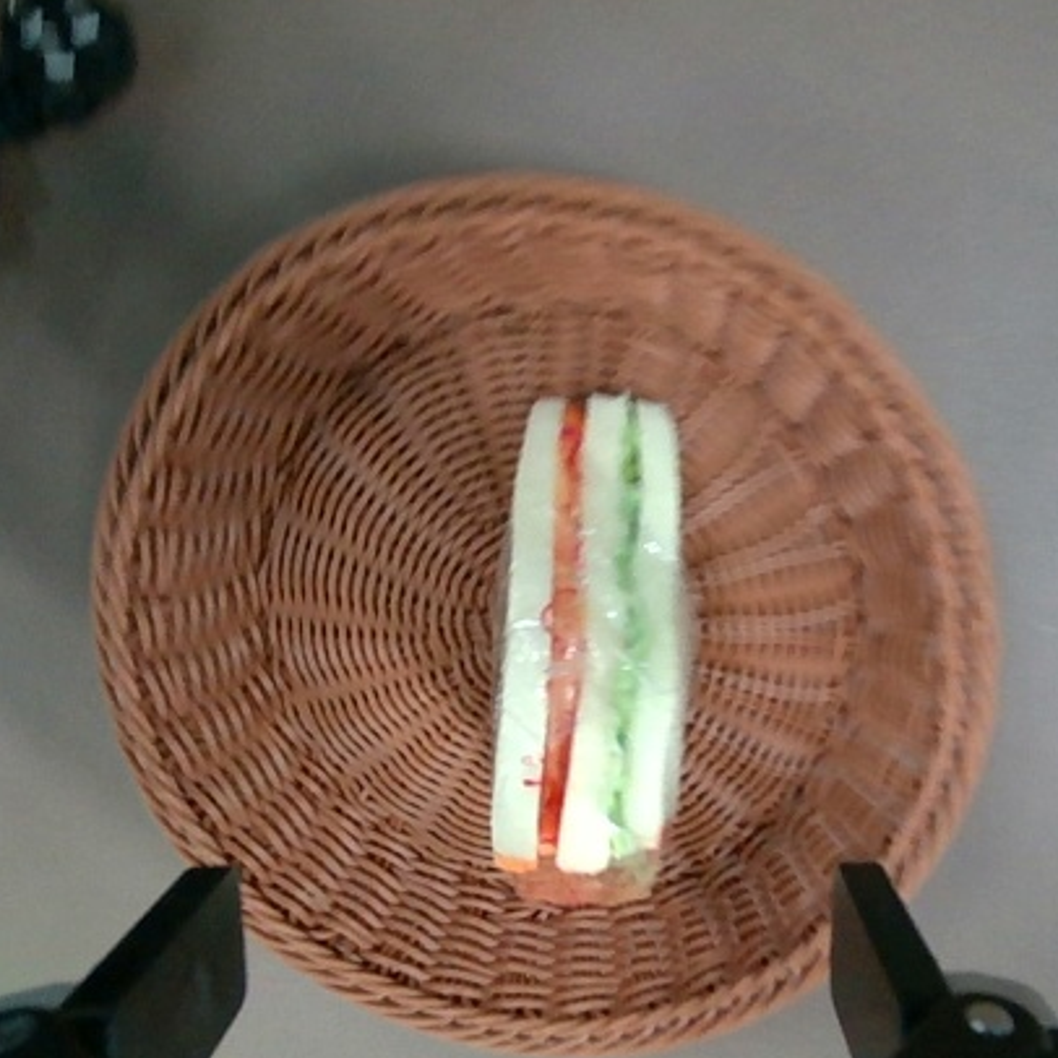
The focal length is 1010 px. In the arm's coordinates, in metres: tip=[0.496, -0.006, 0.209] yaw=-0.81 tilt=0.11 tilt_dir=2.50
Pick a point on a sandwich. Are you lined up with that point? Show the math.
Sandwich: pixel (590, 650)
Going straight down, the gripper lands at: (670, 646)
Error right in the picture ≈ -0.023 m
Error up in the picture ≈ 0.001 m
Picture right, in the arm's axes = (cos(yaw), sin(yaw)) = (cos(-0.81), sin(-0.81)) = (0.689, -0.724)
Picture up, in the arm's axes = (-sin(yaw), cos(yaw)) = (0.724, 0.689)
Move = error right × picture right + error up × picture up = -0.023 × (0.689, -0.724) + 0.001 × (0.724, 0.689) = (-0.015, 0.017) m
New position = tip + move = (0.496, -0.006) + (-0.015, 0.017) = (0.481, 0.011) m
Length of the move = √((-0.015)² + 0.017²) = 0.023 m
Lined up (within 0.02 m)? 0.023 ≥ 0.02, so no
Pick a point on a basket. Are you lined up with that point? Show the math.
Basket: pixel (295, 509)
Going straight down, the gripper lands at: (670, 646)
Error right in the picture ≈ -0.144 m
Error up in the picture ≈ 0.029 m
Picture right, in the arm's axes = (cos(yaw), sin(yaw)) = (cos(-0.81), sin(-0.81)) = (0.689, -0.724)
Picture up, in the arm's axes = (-sin(yaw), cos(yaw)) = (0.724, 0.689)
Move = error right × picture right + error up × picture up = -0.144 × (0.689, -0.724) + 0.029 × (0.724, 0.689) = (-0.078, 0.124) m
New position = tip + move = (0.496, -0.006) + (-0.078, 0.124) = (0.418, 0.118) m
Length of the move = √((-0.078)² + 0.124²) = 0.146 m
Lined up (within 0.02 m)? 0.146 ≥ 0.02, so no
